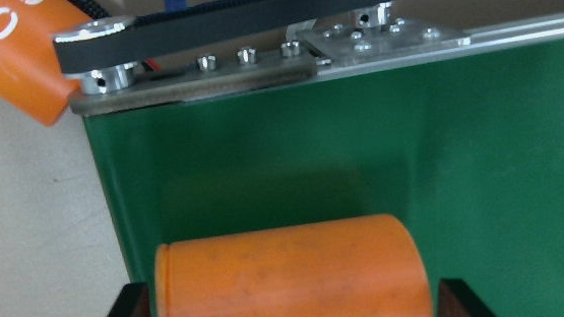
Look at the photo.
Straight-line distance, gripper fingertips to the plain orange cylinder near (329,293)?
20 millimeters

